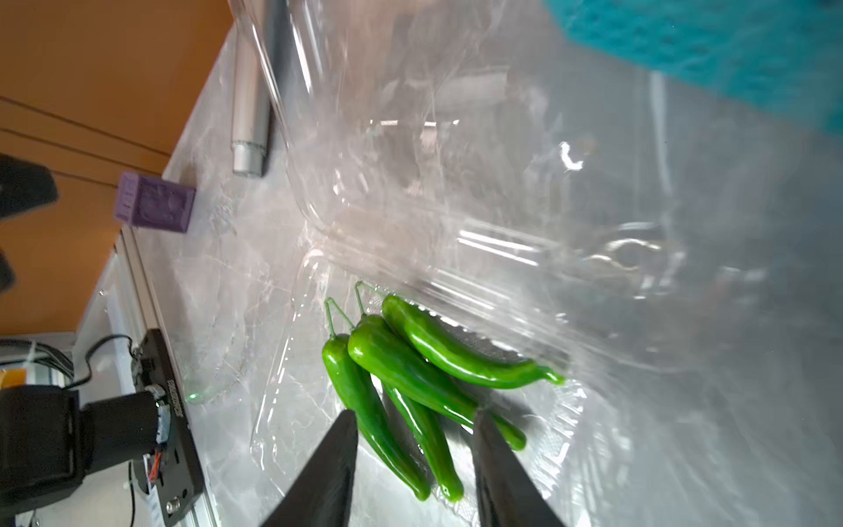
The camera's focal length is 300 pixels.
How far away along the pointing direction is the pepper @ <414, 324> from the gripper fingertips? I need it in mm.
71 mm
